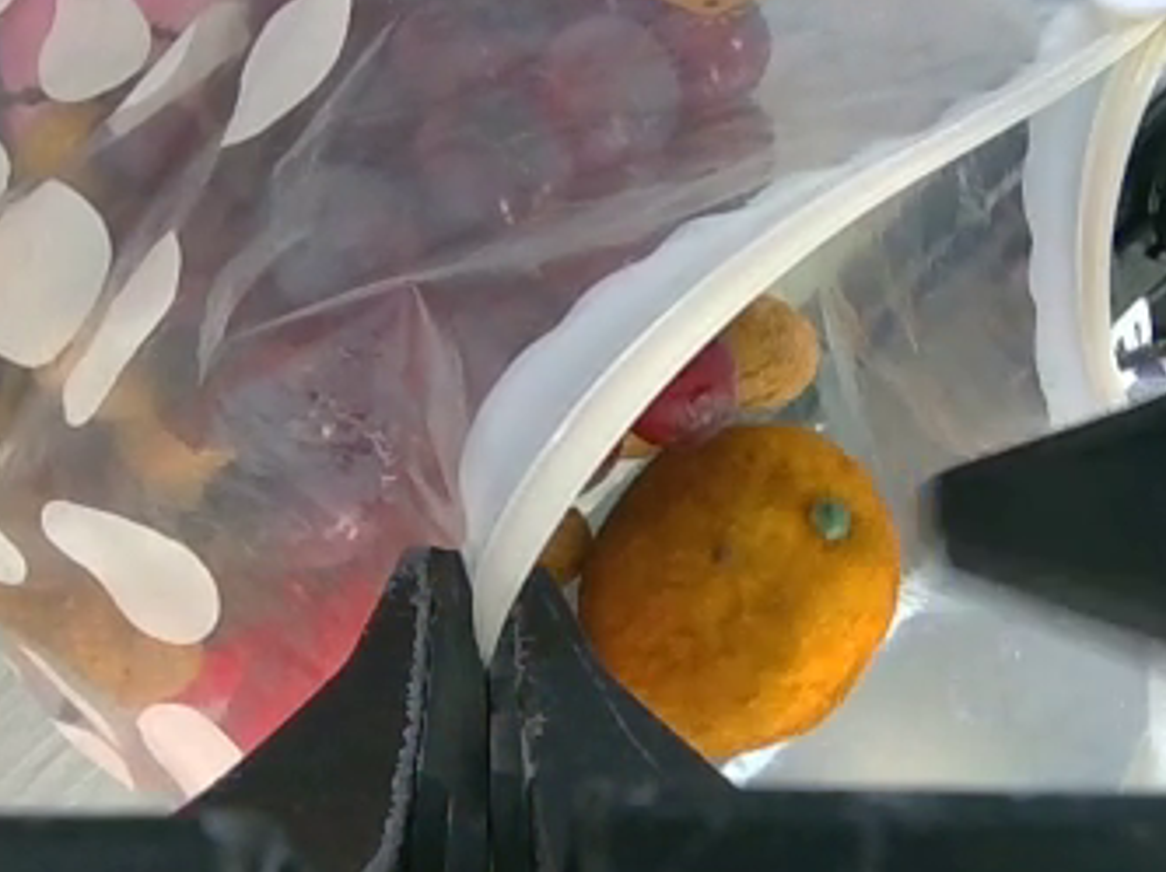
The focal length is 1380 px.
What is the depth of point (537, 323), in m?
0.142
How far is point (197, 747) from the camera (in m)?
0.194
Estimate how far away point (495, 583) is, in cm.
12.4
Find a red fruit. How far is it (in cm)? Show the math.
Position in the image: (723, 50)
Opposite edges: (675, 60), (769, 55)
Span in pixels = sqrt((769 - 675)**2 + (60 - 55)**2) = 94 px
Real span ~ 1.1 cm
Depth = focal length * real span / span in pixels = 1380 * 1.1 / 94 = 16.1 cm
